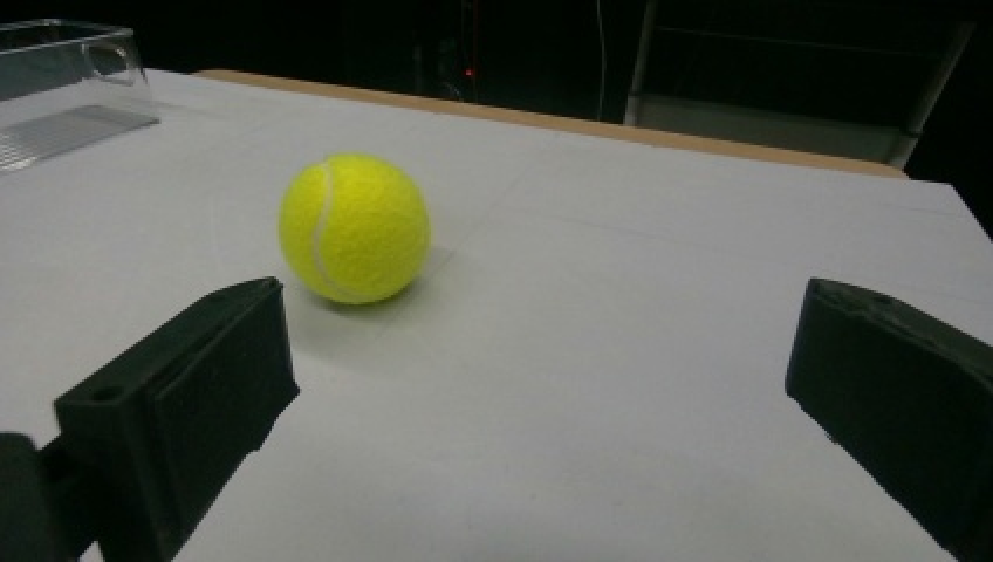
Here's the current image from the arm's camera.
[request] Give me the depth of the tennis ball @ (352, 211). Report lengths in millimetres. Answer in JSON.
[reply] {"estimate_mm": 200}
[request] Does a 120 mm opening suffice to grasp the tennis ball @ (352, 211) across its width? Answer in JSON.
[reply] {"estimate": true}
